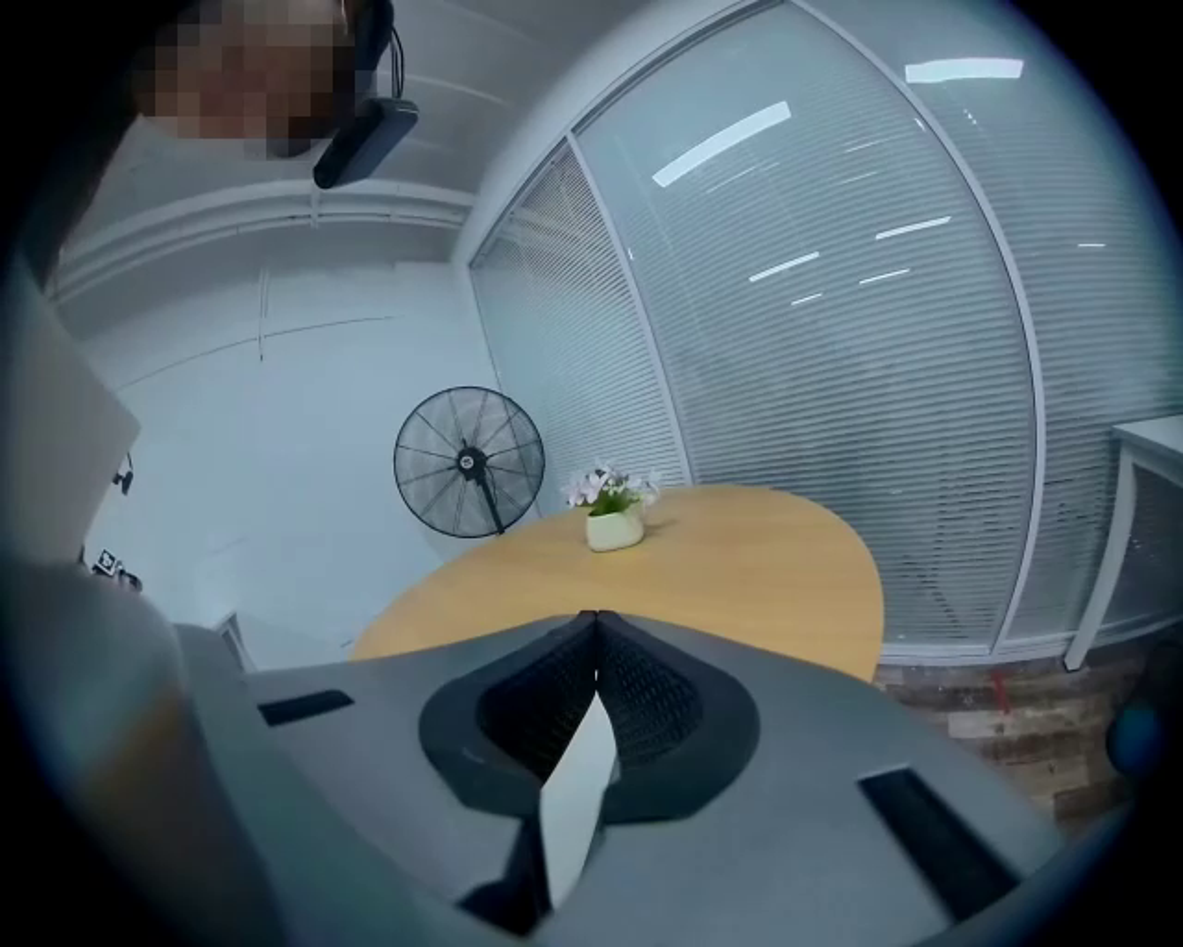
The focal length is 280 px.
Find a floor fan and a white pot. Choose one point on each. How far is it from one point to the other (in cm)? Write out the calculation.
Floor fan: at (470, 461), depth ≈ 138.5 cm
White pot: at (614, 531), depth ≈ 56.4 cm
Offset across the image ≈ 71.4 cm
Depth offset = 138.5 − 56.4 = 82.1 cm
Total distance = √(offset across the image² + depth offset²) = √(71.4² + 82.1²) = 108.8 cm
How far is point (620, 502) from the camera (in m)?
0.542
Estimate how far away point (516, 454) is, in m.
1.435
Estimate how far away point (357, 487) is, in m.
1.260
